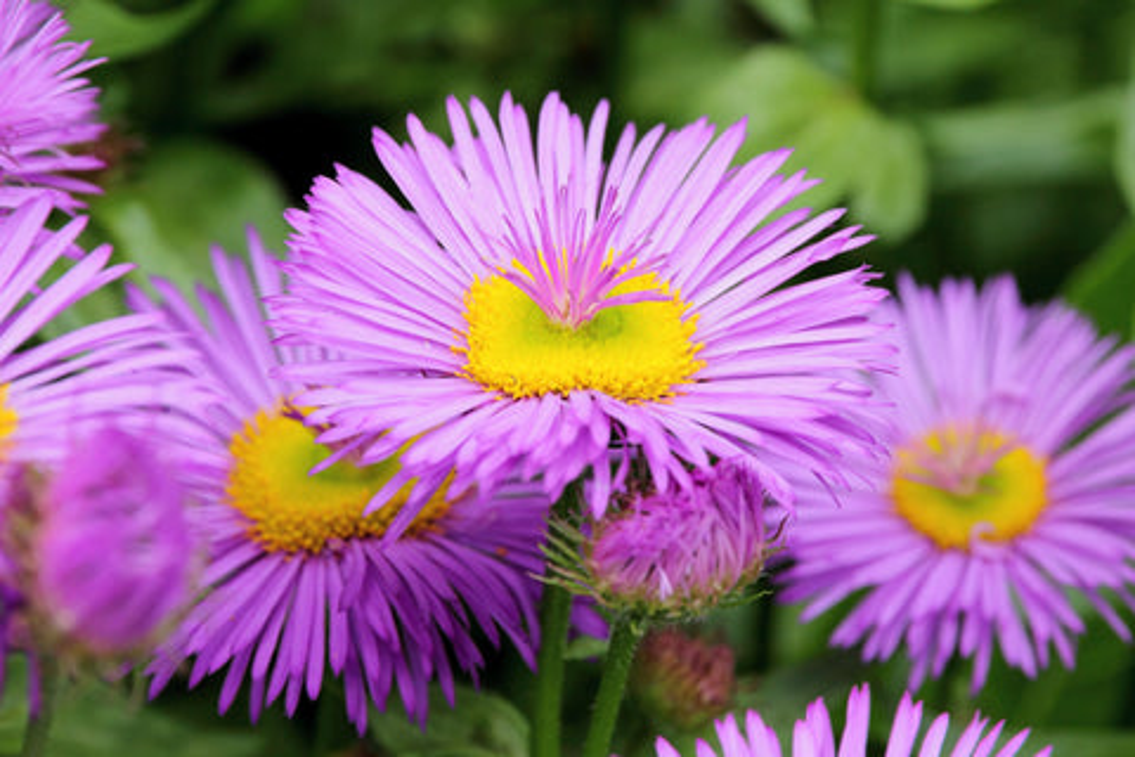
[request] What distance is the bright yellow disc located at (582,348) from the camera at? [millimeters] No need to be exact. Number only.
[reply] 176
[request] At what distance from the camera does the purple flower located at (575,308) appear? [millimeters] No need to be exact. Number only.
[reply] 178
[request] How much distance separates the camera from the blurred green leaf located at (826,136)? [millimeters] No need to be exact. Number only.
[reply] 257
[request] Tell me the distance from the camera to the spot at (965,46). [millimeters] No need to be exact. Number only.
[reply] 300
